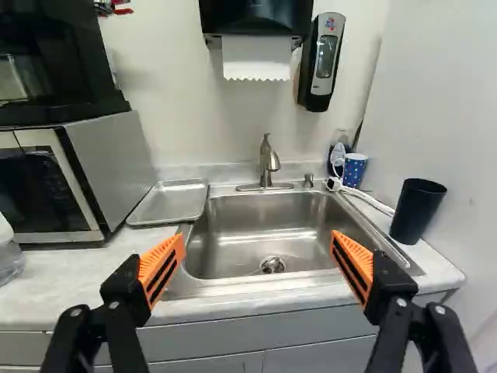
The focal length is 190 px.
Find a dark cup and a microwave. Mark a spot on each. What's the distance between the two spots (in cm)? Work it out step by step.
Dark cup: pixel (422, 196), depth ≈ 43.8 cm
Microwave: pixel (74, 178), depth ≈ 41.1 cm
Difference across the image ≈ 80.8 cm
Depth difference = 43.8 - 41.1 = 2.7 cm
Distance = √(difference across the image² + depth difference²) = √(80.8² + 2.7²) = 80.8 cm
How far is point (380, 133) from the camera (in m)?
0.68
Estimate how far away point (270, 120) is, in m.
0.80
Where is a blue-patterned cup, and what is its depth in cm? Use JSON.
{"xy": [356, 162], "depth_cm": 73.6}
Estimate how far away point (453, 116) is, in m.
0.43
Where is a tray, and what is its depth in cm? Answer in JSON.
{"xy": [176, 201], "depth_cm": 71.4}
